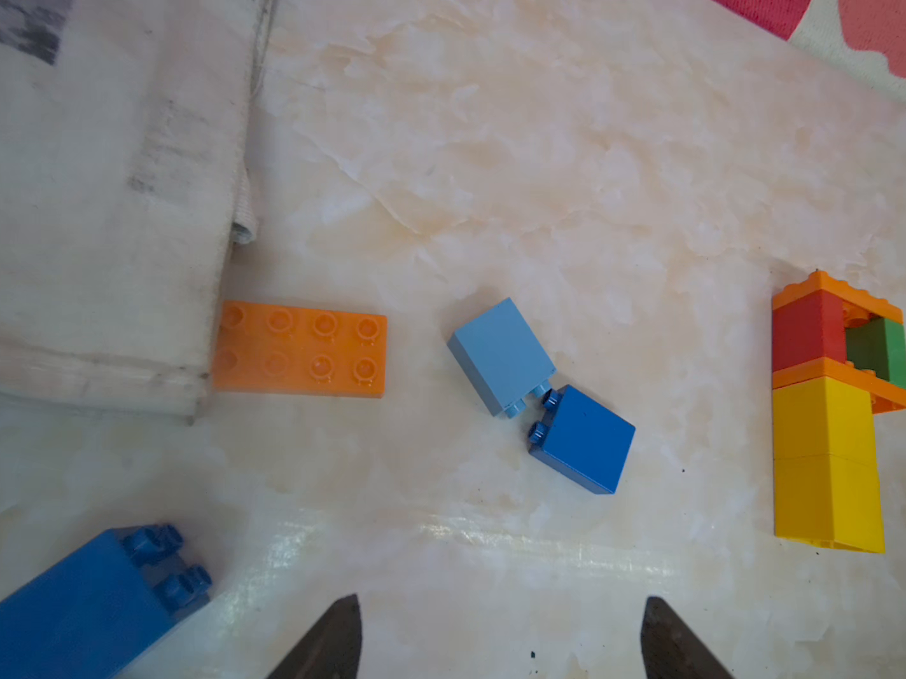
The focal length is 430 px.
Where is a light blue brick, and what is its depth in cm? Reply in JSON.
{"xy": [501, 353], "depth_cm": 18.8}
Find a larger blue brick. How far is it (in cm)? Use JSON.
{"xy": [64, 635], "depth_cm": 11.4}
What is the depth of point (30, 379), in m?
0.11
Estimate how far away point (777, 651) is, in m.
0.21
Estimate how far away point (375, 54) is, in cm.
22.3
